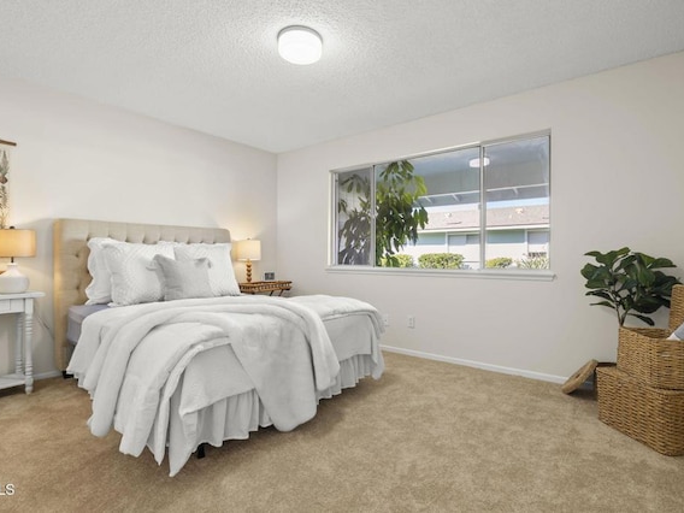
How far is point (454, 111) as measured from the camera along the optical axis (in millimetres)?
3674

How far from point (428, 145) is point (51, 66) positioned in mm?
3241

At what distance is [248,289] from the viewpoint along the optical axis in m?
4.37

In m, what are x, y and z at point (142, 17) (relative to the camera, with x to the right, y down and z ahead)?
(-1.20, -1.44, 2.30)

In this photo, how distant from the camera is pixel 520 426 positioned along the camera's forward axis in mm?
2275

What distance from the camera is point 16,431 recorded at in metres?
2.25

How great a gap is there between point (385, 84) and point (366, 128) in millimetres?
1085

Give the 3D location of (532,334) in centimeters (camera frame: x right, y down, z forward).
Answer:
(163, 66, 319)

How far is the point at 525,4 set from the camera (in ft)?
7.01

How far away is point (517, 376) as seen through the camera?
127 inches

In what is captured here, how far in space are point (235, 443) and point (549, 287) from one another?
8.67 ft

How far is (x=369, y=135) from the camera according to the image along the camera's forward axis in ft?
14.3

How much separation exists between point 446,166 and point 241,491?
3344 mm

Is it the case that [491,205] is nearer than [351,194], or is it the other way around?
[491,205]

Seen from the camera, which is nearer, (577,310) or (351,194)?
(577,310)

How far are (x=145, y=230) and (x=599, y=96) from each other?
13.6 ft

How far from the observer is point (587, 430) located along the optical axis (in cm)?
223

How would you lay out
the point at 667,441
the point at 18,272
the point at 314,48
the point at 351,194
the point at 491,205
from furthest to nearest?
the point at 351,194 > the point at 491,205 > the point at 18,272 > the point at 314,48 > the point at 667,441

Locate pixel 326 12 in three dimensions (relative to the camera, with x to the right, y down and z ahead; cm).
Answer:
(-9, -144, 223)

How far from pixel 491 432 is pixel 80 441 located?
233cm

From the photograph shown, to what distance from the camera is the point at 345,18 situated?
229cm

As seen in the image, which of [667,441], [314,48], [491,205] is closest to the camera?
[667,441]
